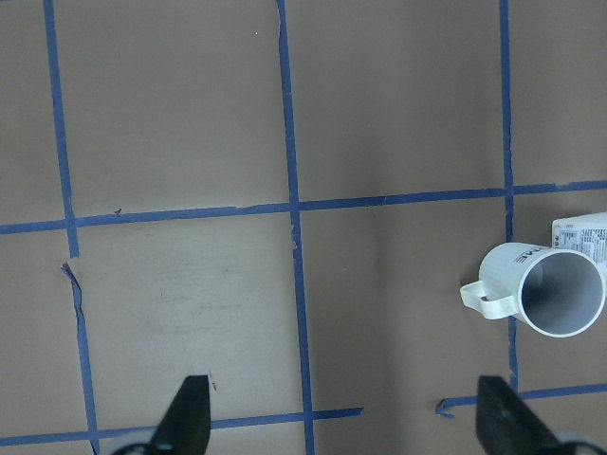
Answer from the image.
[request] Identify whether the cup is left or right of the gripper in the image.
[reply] Right.
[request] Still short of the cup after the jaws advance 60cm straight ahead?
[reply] No.
